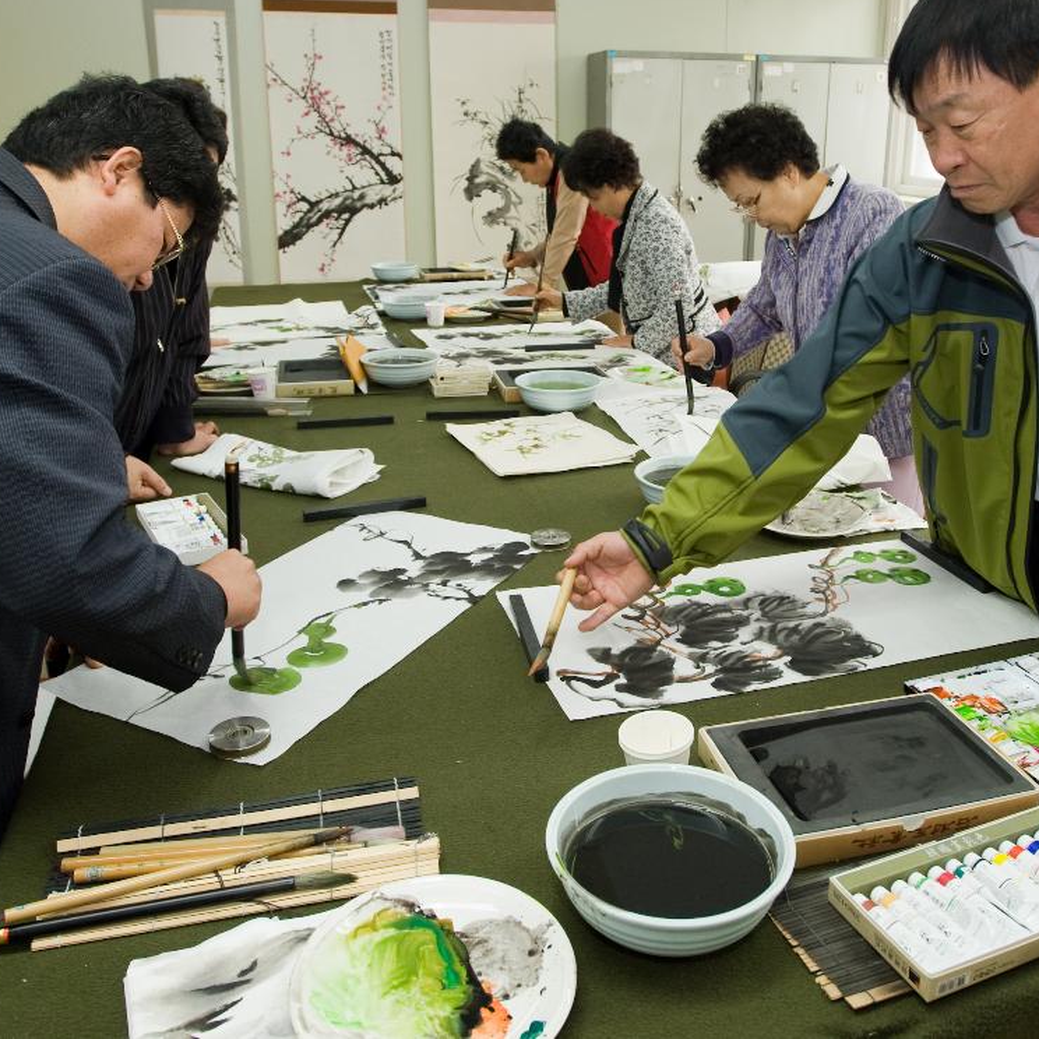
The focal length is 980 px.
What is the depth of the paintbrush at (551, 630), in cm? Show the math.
Opposite edges: (573, 570), (534, 679)
Actual size parallel to the image plane ≈ 13.1 cm
Apparent size = √((573 - 534)² + (679 - 570)²) = 116 px
Depth = focal length × actual size / apparent size = 980 × 13.1 / 116 = 110.7 cm
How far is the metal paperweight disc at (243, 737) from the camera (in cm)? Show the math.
Opposite edges: (207, 744), (270, 729)
Actual size parallel to the image plane ≈ 6.6 cm
Apparent size = √((270 - 207)² + (744 - 729)²) = 65 px
Depth = focal length × actual size / apparent size = 980 × 6.6 / 65 = 99.5 cm
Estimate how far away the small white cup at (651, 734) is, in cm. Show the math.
Opposite edges: (617, 737), (695, 737)
Actual size parallel to the image plane ≈ 7.0 cm
Apparent size = 695 - 617 = 78 px
Depth = focal length × actual size / apparent size = 980 × 7.0 / 78 = 87.9 cm
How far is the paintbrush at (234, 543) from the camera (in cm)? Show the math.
Opposite edges: (231, 460), (241, 679)
Actual size parallel to the image plane ≈ 28.3 cm
Apparent size = √((241 - 231)² + (679 - 460)²) = 219 px
Depth = focal length × actual size / apparent size = 980 × 28.3 / 219 = 126.6 cm
